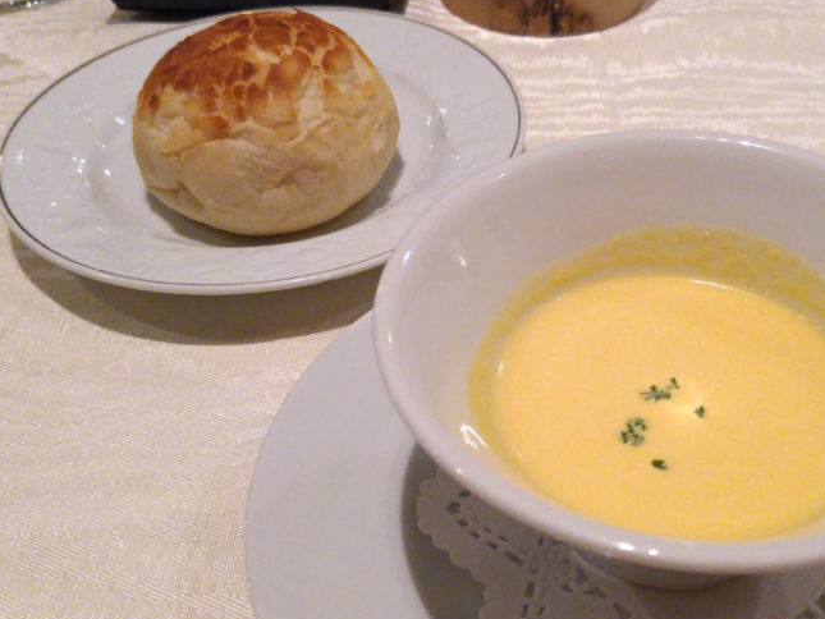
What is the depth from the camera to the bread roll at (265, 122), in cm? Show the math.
Opposite edges: (130, 123), (399, 122)
Physical size across the line of sight ≈ 8.4 cm
Apparent size = √((399 − 130)² + (123 − 122)²) = 269 px
Focal length ≈ 1010 px
Distance = focal length × physical size / apparent size = 1010 × 8.4 / 269 = 31.5 cm
